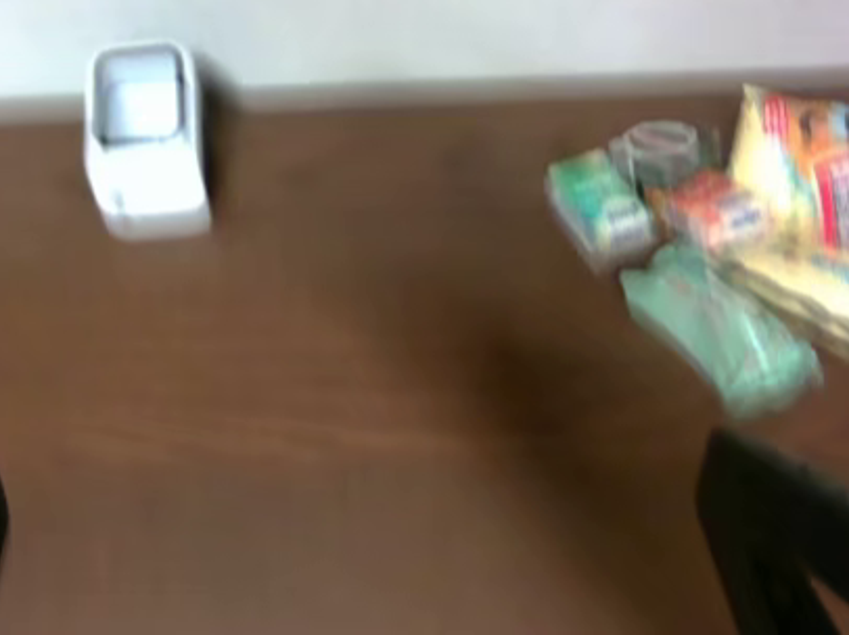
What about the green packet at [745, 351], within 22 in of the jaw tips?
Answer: Yep.
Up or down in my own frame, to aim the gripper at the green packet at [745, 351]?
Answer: Down.
